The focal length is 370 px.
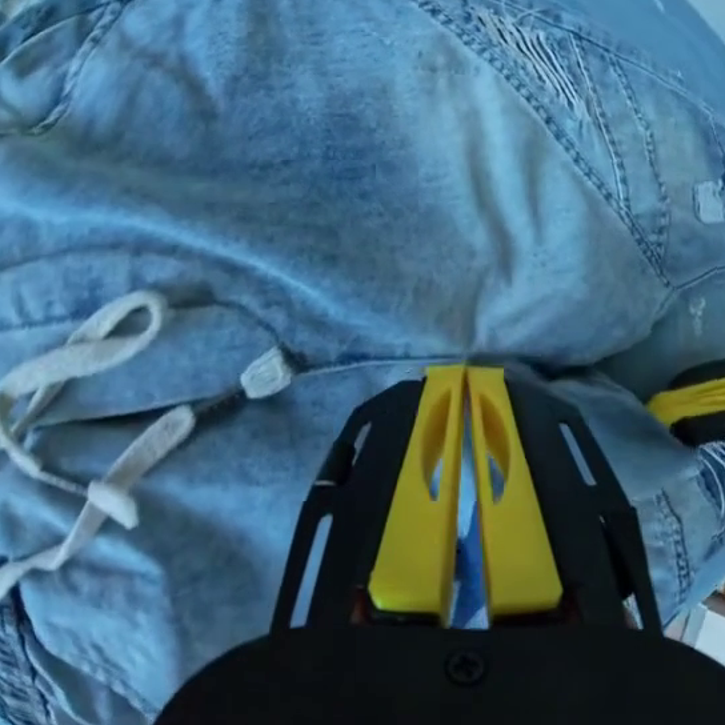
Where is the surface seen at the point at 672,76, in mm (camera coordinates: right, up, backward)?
(418, 451, -331)

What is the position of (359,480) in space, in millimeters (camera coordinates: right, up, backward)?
(-2, -27, -86)

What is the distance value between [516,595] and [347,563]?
1.31 inches

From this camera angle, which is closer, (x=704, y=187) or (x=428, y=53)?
(x=428, y=53)

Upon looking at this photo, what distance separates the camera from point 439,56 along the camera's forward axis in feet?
0.789

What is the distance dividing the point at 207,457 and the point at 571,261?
27.0cm

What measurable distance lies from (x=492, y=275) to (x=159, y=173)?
0.211 meters

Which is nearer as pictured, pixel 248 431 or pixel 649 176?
pixel 248 431

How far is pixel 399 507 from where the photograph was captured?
0.078 m

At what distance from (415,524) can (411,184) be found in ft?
0.717

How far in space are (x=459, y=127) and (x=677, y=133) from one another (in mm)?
379

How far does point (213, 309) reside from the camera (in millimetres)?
180

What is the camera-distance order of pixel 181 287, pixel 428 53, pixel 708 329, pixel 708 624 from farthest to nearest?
pixel 708 624 > pixel 708 329 > pixel 428 53 > pixel 181 287

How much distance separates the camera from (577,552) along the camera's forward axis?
0.059 metres

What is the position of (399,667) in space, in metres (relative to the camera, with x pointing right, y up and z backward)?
(0.002, -0.045, -0.045)

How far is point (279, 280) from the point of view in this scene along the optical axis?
0.624 ft

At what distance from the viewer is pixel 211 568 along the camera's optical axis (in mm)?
177

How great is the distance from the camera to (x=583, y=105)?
27.2 centimetres

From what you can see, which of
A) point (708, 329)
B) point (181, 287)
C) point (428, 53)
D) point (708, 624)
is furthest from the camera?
point (708, 624)

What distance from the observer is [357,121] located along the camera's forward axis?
0.226m

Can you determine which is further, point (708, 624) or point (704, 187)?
point (708, 624)

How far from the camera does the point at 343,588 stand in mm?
64

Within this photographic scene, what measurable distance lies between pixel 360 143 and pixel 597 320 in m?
0.213
